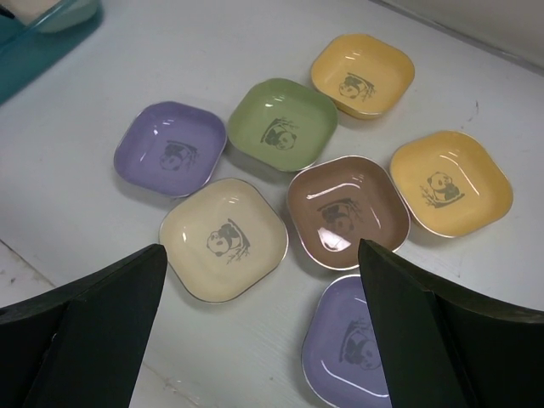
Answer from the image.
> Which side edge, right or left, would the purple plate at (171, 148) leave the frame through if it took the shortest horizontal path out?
Left
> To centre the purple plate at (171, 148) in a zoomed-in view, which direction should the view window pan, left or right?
Left
